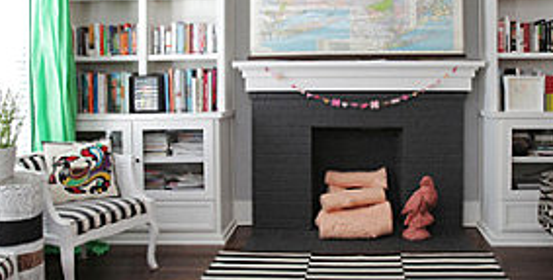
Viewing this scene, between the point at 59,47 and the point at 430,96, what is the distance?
2.63 metres

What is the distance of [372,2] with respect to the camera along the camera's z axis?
16.9 ft

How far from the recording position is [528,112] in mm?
4806

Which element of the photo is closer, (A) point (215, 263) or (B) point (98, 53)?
(A) point (215, 263)

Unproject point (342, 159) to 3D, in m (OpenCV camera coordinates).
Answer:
(0.54, 0.16, 5.59)

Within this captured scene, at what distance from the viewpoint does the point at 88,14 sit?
18.5 feet

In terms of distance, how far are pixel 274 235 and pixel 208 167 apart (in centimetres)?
70

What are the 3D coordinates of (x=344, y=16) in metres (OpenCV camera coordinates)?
(0.51, -0.91, 5.17)

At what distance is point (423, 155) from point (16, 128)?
2.80 meters

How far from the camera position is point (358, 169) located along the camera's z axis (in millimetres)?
5584

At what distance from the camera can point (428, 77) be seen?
5095 mm

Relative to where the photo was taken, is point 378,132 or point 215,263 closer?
point 215,263

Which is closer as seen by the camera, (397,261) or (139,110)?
(397,261)

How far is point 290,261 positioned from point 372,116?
135 cm

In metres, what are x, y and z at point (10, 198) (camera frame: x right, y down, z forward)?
(-1.27, 0.28, 3.52)

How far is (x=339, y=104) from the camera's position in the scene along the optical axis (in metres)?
5.21

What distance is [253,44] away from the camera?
5289 millimetres

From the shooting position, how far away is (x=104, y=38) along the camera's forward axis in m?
5.37

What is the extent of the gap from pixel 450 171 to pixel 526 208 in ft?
2.08

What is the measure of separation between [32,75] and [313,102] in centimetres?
194

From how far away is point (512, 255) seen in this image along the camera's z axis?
180 inches
